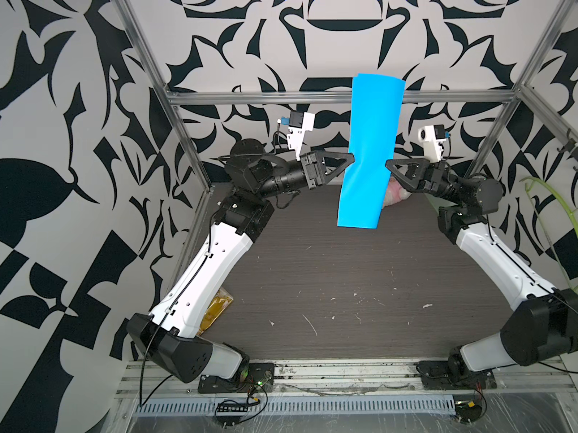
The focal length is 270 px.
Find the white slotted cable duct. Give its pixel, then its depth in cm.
(164, 409), 70.8 cm
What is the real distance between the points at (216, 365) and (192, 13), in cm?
89.9
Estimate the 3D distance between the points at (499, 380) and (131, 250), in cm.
109.8
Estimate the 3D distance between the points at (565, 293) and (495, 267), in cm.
10.1
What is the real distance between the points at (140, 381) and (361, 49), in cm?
93.4
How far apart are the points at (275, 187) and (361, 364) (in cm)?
59.2
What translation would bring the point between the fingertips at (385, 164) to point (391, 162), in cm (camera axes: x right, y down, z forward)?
1.1, -0.4, -0.2
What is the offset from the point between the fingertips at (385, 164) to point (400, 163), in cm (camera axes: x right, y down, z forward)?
3.0, -0.1, -0.1
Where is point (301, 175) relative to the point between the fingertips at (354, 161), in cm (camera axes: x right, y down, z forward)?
-10.2, 3.1, -2.9
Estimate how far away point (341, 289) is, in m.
0.920
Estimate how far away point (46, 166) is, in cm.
54.9
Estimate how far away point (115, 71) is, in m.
0.729
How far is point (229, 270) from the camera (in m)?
0.473
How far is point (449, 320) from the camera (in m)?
0.859
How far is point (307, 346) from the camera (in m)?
0.813
